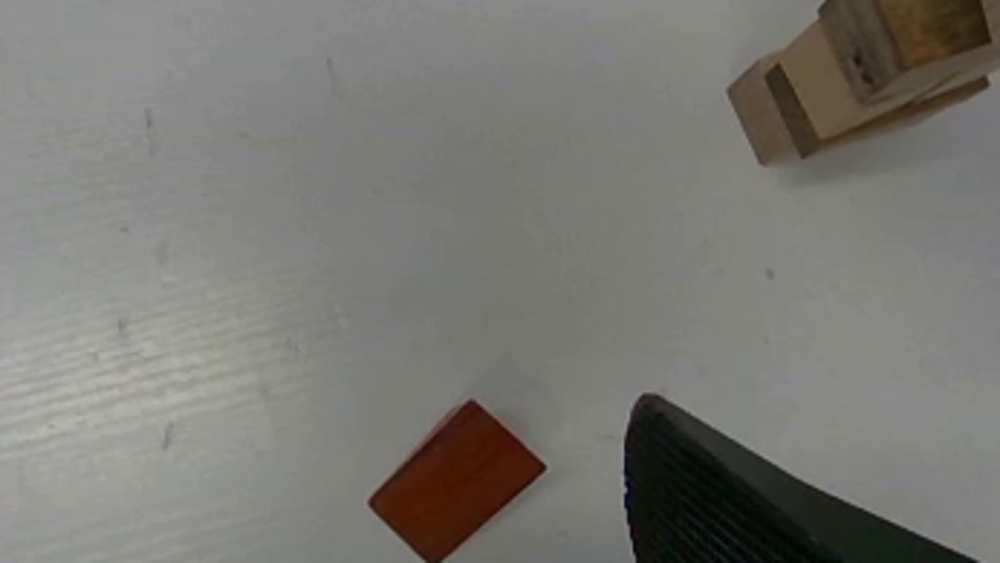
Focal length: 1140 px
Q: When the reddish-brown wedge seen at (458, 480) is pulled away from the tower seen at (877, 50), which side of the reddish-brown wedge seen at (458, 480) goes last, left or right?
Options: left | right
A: right
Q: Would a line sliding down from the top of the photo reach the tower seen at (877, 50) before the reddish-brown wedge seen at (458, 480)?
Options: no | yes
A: yes
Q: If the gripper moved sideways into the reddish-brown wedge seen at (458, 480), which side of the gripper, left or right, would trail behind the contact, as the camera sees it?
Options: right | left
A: left
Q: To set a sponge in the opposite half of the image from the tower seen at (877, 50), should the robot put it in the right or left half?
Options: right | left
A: left
